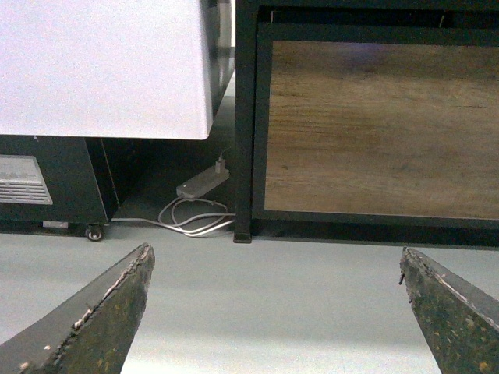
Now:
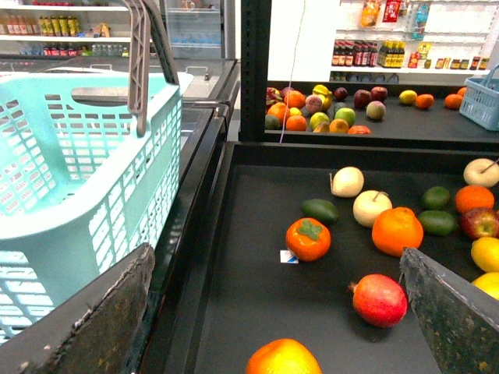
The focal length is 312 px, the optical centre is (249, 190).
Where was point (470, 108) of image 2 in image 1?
hidden
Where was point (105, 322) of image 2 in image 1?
on the gripper
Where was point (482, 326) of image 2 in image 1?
on the gripper
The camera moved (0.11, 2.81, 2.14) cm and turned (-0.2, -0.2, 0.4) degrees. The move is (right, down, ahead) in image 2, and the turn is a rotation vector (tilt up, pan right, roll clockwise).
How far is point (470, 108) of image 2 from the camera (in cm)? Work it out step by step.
Same point in image 1: hidden, so can't triangulate
Depth by eye ≈ 141.0 cm
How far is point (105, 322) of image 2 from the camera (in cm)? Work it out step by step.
Same point in image 1: it moves with the camera, so can't triangulate
Depth by eye ≈ 7.4 cm
